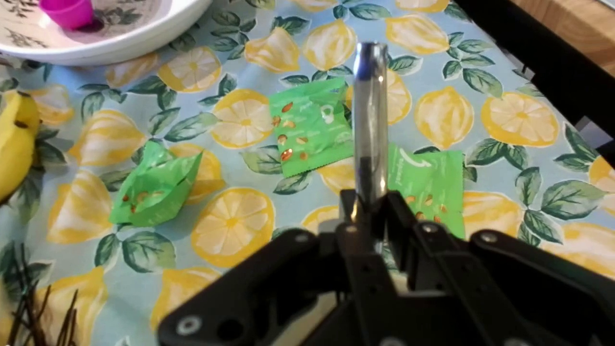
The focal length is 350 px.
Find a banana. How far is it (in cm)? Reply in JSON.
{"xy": [17, 144], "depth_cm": 32.6}
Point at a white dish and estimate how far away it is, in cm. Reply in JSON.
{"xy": [130, 50], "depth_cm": 39.2}
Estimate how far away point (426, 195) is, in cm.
31.8
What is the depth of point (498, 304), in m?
0.08
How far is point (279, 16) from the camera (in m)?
0.48
